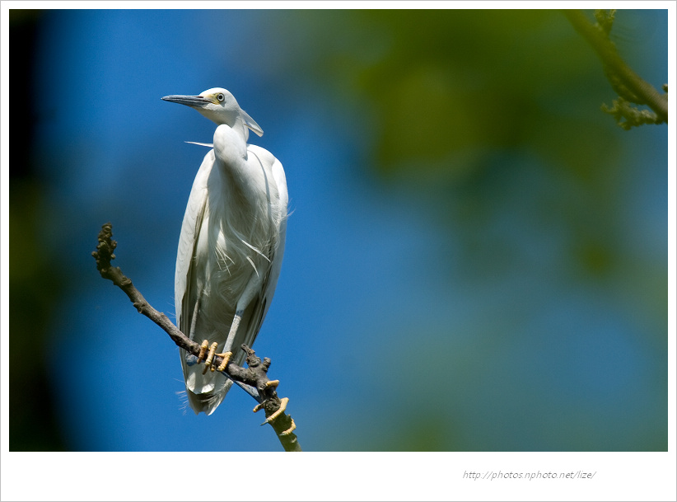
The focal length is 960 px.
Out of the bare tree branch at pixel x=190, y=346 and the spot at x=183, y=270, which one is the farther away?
The spot at x=183, y=270 is the farther one.
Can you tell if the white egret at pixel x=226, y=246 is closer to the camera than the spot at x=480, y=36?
nope
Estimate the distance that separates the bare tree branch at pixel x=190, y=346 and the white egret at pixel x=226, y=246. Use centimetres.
Around 34.8 cm, point to point.
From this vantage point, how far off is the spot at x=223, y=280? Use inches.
Somewhere near 64.7 in.
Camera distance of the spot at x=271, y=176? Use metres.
1.672 m from the camera.
